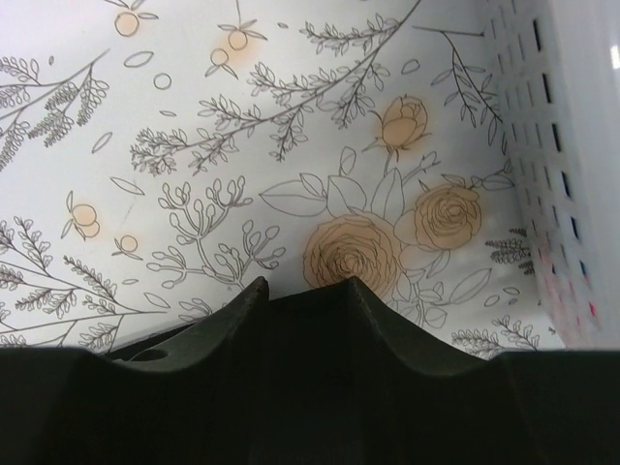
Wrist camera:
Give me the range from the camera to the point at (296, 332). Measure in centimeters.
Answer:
15.8
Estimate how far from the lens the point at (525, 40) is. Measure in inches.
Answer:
3.3
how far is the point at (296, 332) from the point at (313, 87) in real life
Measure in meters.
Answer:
0.096
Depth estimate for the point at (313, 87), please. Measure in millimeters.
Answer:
139
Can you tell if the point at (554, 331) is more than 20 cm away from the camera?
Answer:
nope
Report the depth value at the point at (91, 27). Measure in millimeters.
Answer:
136
